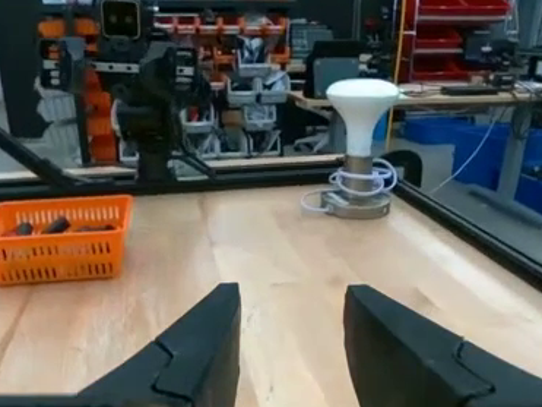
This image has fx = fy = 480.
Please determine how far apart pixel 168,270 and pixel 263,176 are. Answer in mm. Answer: My estimate is 311 millimeters.
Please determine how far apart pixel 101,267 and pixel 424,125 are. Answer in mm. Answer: My estimate is 3831 millimeters.
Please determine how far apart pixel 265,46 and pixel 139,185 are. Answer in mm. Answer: My estimate is 1695 millimeters.
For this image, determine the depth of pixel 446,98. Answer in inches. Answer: 95.7 inches, roughly.
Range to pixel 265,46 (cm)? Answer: 224.6 centimeters or so.
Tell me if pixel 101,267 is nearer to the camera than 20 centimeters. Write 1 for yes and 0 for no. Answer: 0
